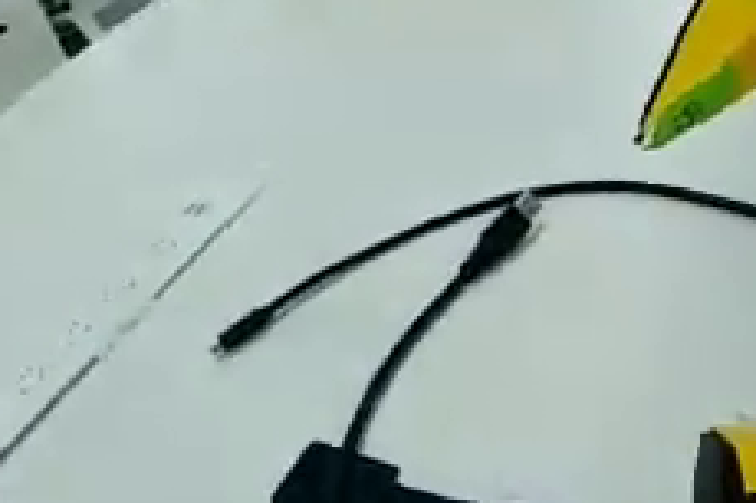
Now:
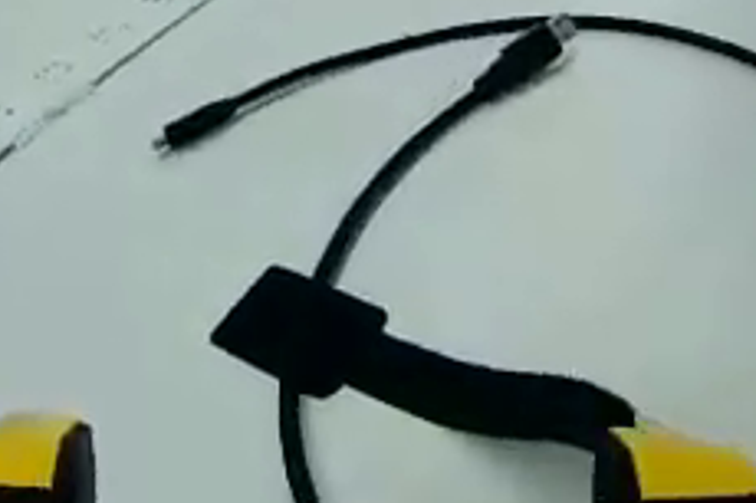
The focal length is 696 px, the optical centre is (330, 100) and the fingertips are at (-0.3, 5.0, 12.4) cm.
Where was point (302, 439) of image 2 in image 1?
out of view
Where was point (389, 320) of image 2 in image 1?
[400, 473]
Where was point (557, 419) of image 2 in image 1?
out of view
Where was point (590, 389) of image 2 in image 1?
out of view
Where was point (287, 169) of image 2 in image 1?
[315, 362]
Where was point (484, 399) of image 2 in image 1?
out of view
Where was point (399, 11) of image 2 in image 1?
[403, 198]
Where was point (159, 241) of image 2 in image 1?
[220, 430]
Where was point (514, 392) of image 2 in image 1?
out of view
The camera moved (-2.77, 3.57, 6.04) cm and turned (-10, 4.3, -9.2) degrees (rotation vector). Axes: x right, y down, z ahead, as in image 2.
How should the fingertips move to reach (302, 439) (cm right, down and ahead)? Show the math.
Same point in image 1: out of view, so can't triangulate
Depth by eye ≈ 16.7 cm
Right of the camera ≈ -0.7 cm
Down from the camera ≈ 8.9 cm
Offset = (right, down, depth) - fingertips = (-0.7, 8.9, 16.7) - (-0.3, 5.0, 12.4) = (-0.4, 3.9, 4.3) cm
Would the fingertips close on that exact spot? no
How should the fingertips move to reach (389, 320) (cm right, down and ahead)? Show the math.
Same point in image 1: (400, 473)
Lens distortion: large, but it mostly cancels out here
With the camera's turn undone = (400, 473) rotated by (10, -4.3, 9.2) degrees = (298, 330)
Shift in x = 298 - 389 = -91 px
Pixels from centre = 298 - 330 = -32 px
Depth = (focal length · move right - pixels from centre · move ahead) / shift = (696 · (-2.77) - (-32) · 6.04) / (-91) = (-1927.92 - (-193.28)) / (-91) = -1734.64 / (-91) = 19.1 cm
Right of the camera ≈ 1.7 cm
Down from the camera ≈ 6.3 cm
Offset = (right, down, depth) - fingertips = (1.7, 6.3, 19.1) - (-0.3, 5.0, 12.4) = (2.0, 1.3, 6.7) cm
Would the fingertips close on that exact spot? no
